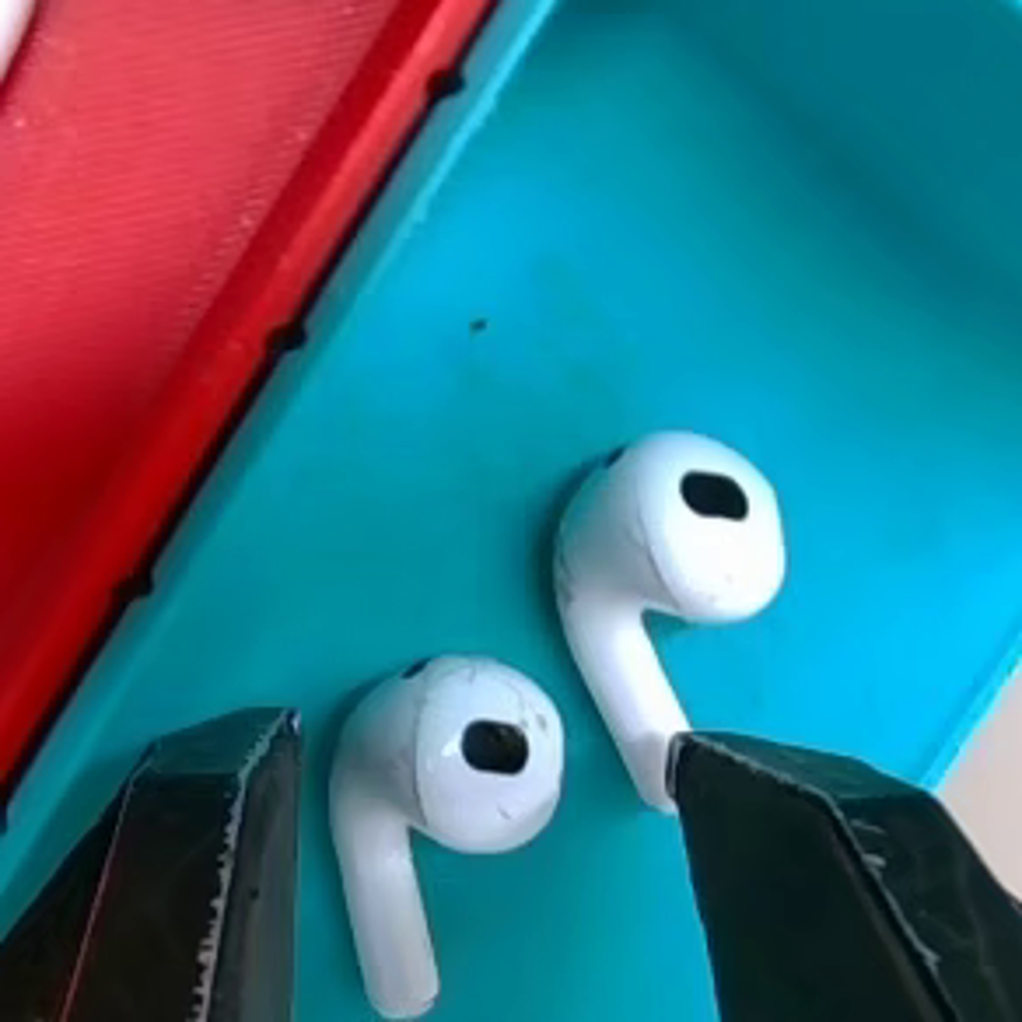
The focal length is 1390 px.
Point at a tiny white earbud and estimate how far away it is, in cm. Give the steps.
Location: (673, 530)
Endpoints: (598, 707), (723, 445)
Size in the image = √((723 - 598)² + (707 - 445)²) = 290 px
Actual size ≈ 2.3 cm
Distance from the camera = focal length × actual size / size in the image = 1390 × 2.3 / 290 = 11.0 cm
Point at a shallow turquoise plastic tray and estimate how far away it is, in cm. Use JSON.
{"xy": [775, 180], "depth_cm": 11.3}
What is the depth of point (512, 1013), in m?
0.12
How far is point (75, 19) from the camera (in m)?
0.10
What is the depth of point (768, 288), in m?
0.11
